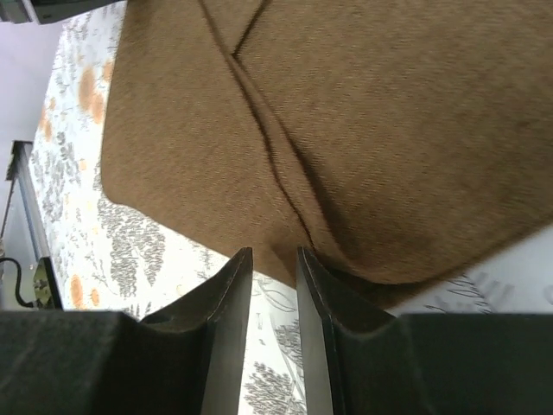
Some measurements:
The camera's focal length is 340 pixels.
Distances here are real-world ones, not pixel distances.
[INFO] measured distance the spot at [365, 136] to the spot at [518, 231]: 6 centimeters
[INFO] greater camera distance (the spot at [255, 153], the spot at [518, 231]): The spot at [255, 153]
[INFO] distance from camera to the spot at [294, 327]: 17 centimeters
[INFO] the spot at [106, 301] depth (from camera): 32 centimeters
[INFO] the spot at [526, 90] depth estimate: 10 centimeters
